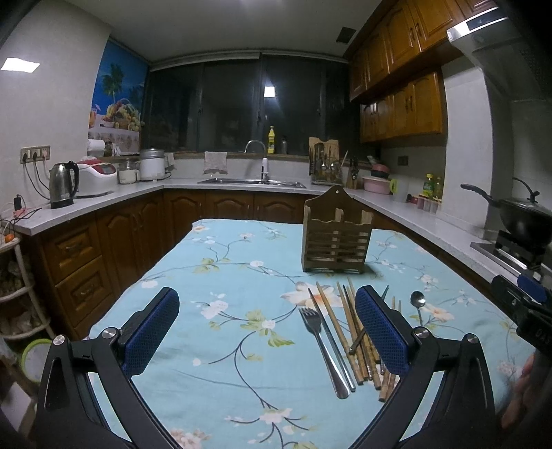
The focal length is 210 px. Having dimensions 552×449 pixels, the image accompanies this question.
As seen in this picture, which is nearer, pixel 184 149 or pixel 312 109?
pixel 312 109

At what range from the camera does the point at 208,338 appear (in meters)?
0.251

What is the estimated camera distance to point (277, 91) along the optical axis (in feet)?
6.243

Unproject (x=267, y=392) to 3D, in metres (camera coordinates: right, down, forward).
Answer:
(0.002, 0.178, 0.177)

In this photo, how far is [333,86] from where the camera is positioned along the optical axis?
6.027 feet

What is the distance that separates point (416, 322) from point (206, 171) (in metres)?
2.040

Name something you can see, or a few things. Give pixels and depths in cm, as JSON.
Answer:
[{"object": "fork", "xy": [319, 345], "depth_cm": 24.8}]

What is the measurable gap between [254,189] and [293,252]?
0.971 metres

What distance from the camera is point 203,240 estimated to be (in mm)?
587

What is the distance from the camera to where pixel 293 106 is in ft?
6.351

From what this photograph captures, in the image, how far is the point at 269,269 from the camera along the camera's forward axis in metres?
0.457

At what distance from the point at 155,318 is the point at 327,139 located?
2.215 meters

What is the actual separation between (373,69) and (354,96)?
48.5 cm

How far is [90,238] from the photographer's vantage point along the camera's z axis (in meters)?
0.775

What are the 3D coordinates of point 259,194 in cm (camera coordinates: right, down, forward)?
(-4.4, -22.7, 148.2)

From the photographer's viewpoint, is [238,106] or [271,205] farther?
[238,106]

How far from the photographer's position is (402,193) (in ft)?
4.180

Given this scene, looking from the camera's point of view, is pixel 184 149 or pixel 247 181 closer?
pixel 247 181
